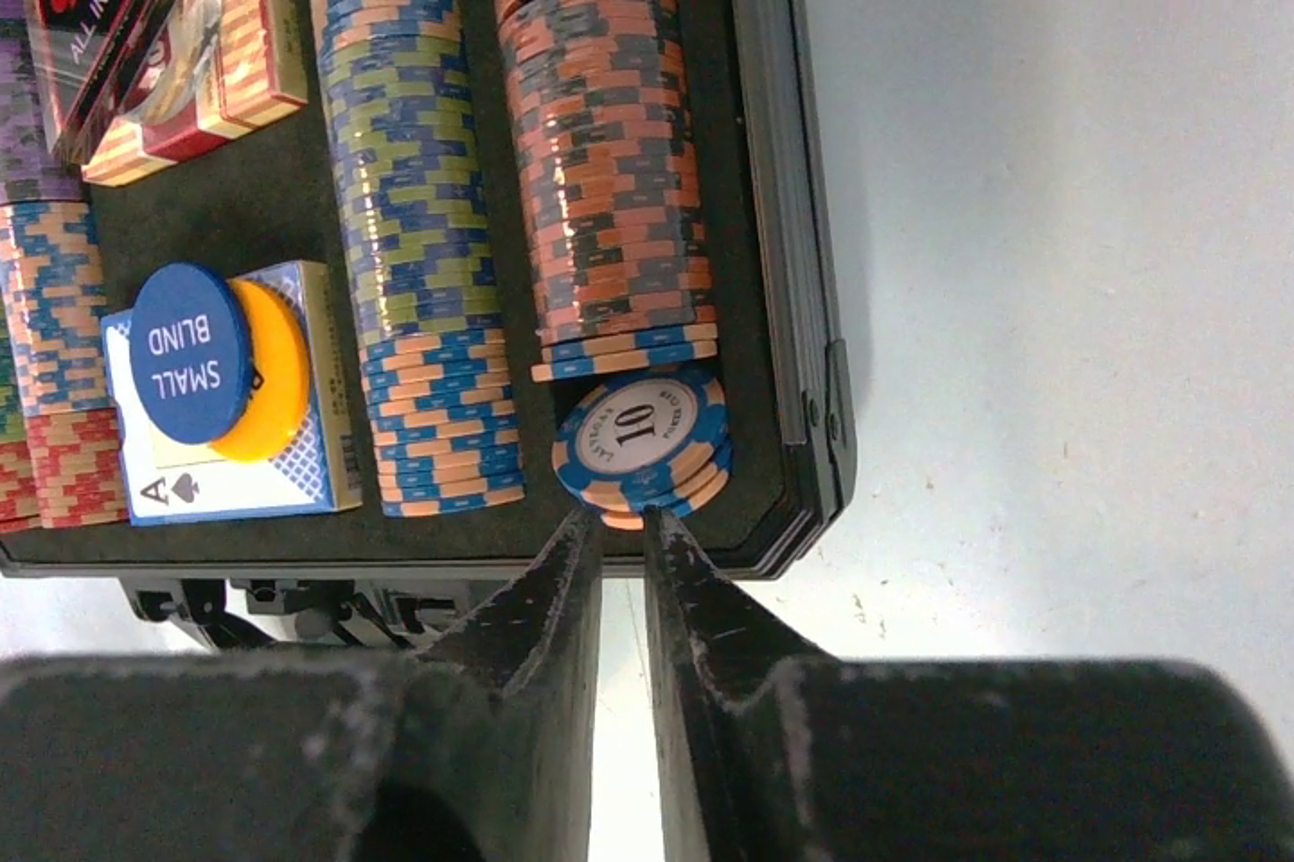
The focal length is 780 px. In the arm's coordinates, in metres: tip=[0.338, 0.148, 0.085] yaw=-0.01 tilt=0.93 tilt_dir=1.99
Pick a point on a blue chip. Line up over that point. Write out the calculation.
Blue chip: at (191, 342)
Where the gripper would land: (749, 481)
Error right in the image ≈ -0.127 m
Error up in the image ≈ 0.038 m
Image right, in the arm's axes = (cos(yaw), sin(yaw)) = (cos(-0.01), sin(-0.01)) = (1.000, -0.010)
Image up, in the arm's axes = (-sin(yaw), cos(yaw)) = (0.010, 1.000)
Move = error right * image right + error up * image up = -0.127 * (1.000, -0.010) + 0.038 * (0.010, 1.000) = (-0.127, 0.039) m
Target = tip + move = (0.338, 0.148) + (-0.127, 0.039) = (0.211, 0.187) m
Distance to move = sqrt((-0.127)^2 + 0.039^2) = 0.133 m
Already lined up (within 0.02 m)? 0.133 >= 0.02, so no
